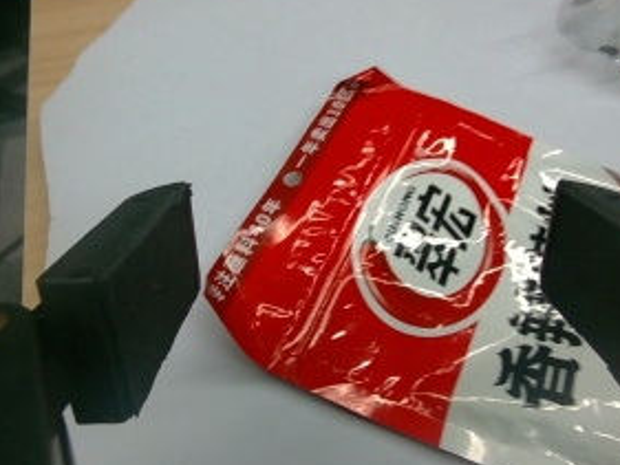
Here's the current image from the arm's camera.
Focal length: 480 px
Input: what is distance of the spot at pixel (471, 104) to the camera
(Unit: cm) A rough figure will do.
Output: 25 cm
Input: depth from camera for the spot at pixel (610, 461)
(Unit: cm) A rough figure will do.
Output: 14 cm
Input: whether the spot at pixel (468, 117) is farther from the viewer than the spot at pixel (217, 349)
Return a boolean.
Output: true
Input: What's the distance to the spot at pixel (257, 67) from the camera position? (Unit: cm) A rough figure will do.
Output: 28 cm
